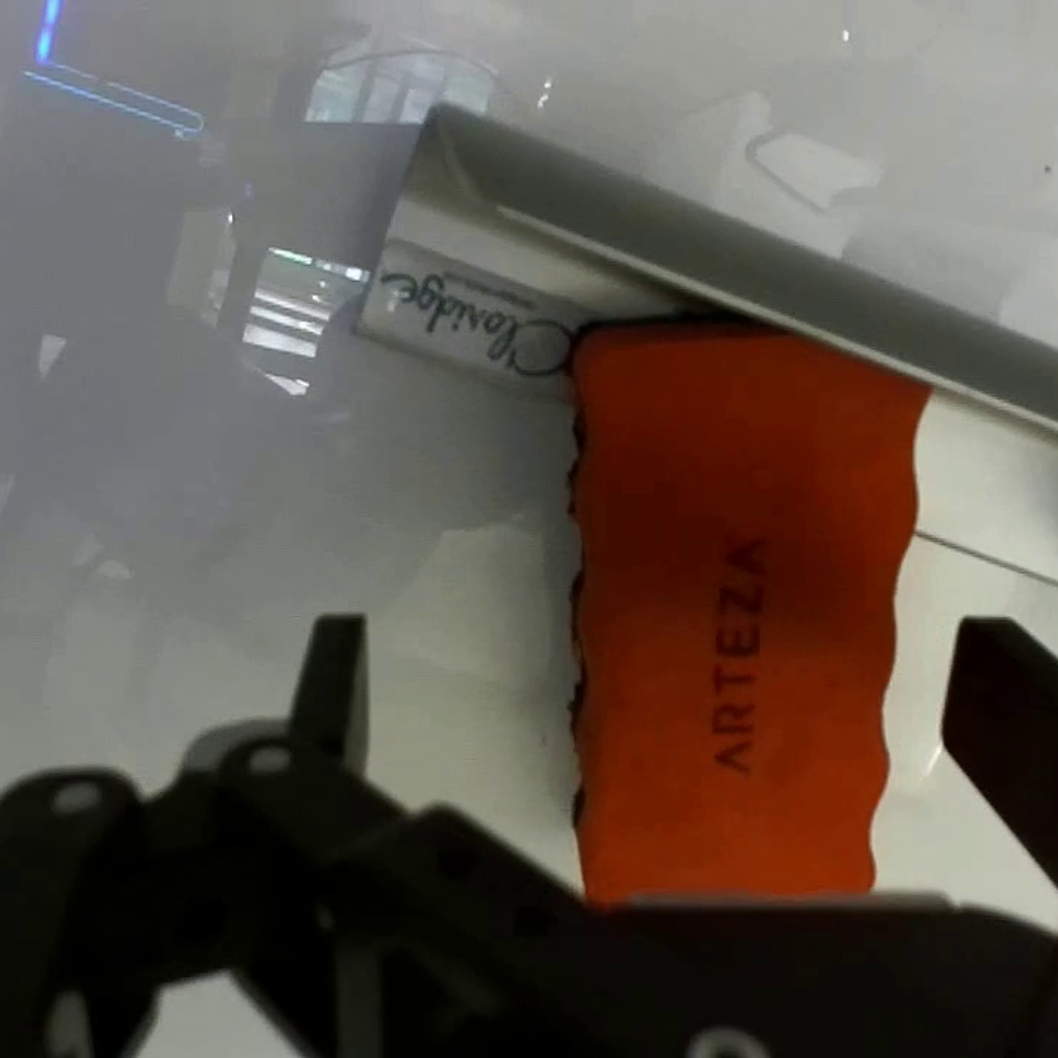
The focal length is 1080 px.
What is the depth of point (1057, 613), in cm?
22.3
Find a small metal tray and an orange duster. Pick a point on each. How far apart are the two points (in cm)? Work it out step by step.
Small metal tray: at (678, 243), depth ≈ 13.6 cm
Orange duster: at (745, 588), depth ≈ 18.0 cm
Gap in the image plane ≈ 5.0 cm
Depth gap = 18.0 - 13.6 = 4.4 cm
Straight-line distance = sqrt(gap in the image plane^2 + depth gap^2) = sqrt(5.0^2 + 4.4^2) = 6.7 cm
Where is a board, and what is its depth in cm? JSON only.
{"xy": [163, 513], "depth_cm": 20.5}
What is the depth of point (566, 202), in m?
0.133
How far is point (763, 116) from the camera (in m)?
0.187
